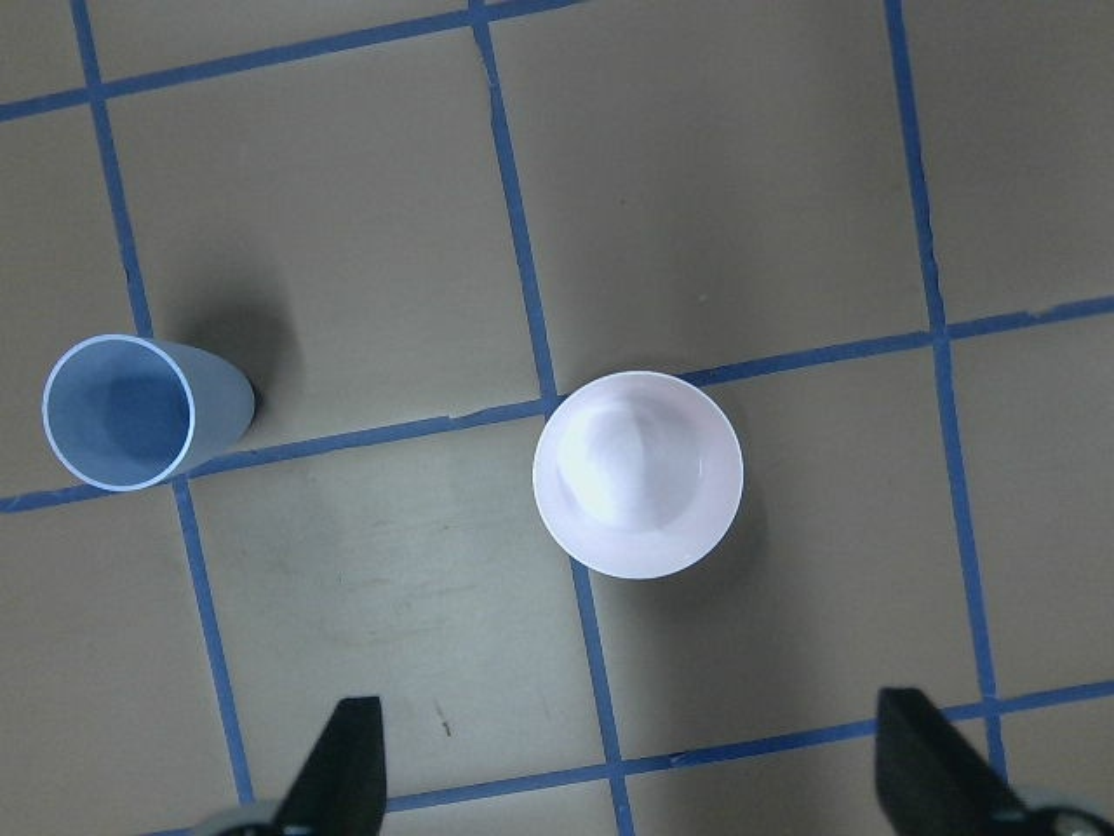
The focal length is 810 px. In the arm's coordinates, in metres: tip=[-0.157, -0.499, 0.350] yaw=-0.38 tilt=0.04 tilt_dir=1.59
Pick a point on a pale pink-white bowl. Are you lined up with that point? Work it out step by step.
Pale pink-white bowl: pixel (639, 471)
Going straight down, the gripper lands at: (594, 470)
Error right in the image ≈ 0.029 m
Error up in the image ≈ -0.002 m
Image right, in the arm's axes = (cos(yaw), sin(yaw)) = (cos(-0.38), sin(-0.38)) = (0.929, -0.371)
Image up, in the arm's axes = (-sin(yaw), cos(yaw)) = (0.371, 0.929)
Move = error right × image right + error up × image up = 0.029 × (0.929, -0.371) + (-0.002) × (0.371, 0.929) = (0.026, -0.013) m
New position = tip + move = (-0.157, -0.499) + (0.026, -0.013) = (-0.131, -0.512) m
Distance to move = √(0.026² + (-0.013)²) = 0.029 m
Lined up (within 0.02 m)? 0.029 ≥ 0.02, so no
